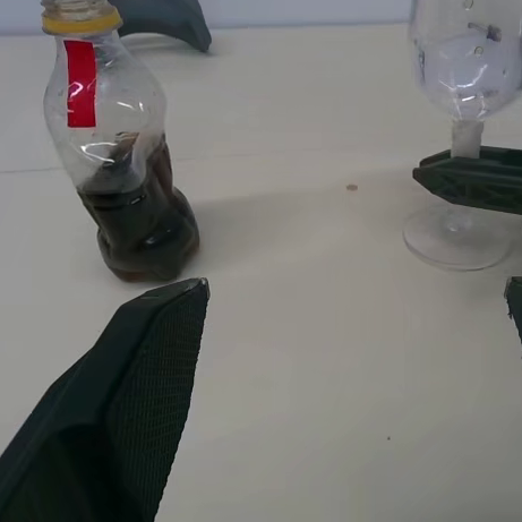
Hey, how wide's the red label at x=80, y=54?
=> 0.01 m
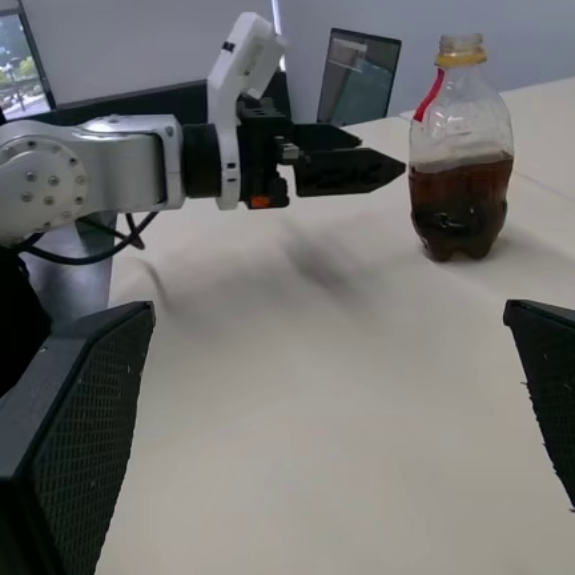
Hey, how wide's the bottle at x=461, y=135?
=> 0.07 m
